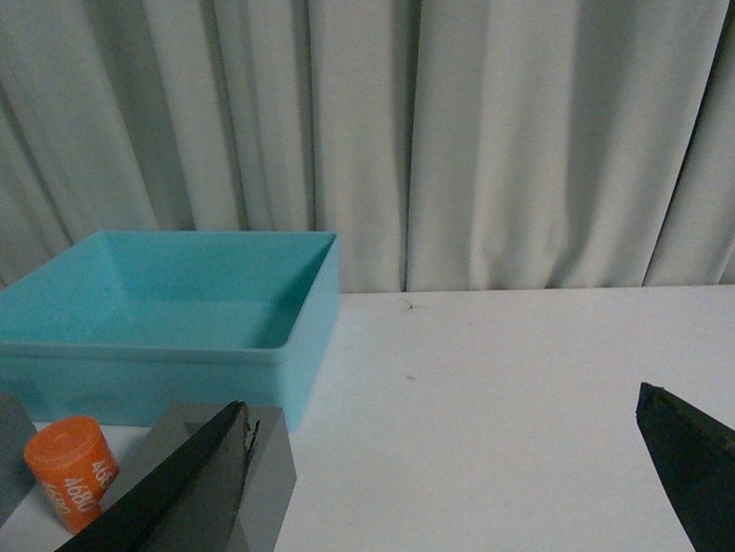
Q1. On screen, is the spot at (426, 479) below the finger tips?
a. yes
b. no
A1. a. yes

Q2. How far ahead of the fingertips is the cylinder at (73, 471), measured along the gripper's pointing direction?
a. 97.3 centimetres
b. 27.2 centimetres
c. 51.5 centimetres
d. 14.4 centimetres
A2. d. 14.4 centimetres

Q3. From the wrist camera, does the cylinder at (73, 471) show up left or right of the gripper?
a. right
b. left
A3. b. left

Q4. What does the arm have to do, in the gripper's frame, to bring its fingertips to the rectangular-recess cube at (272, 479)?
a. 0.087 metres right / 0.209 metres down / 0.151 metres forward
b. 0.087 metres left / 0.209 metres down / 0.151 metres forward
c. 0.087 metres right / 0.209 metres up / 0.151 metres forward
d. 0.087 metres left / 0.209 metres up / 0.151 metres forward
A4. b. 0.087 metres left / 0.209 metres down / 0.151 metres forward

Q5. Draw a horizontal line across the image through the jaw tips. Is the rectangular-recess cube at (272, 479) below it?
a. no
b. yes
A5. b. yes

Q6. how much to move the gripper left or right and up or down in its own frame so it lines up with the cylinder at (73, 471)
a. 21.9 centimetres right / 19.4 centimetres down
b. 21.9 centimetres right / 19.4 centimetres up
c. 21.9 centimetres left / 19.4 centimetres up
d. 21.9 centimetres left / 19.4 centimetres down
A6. d. 21.9 centimetres left / 19.4 centimetres down

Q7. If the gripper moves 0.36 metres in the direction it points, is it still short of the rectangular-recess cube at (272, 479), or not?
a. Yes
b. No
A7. b. No

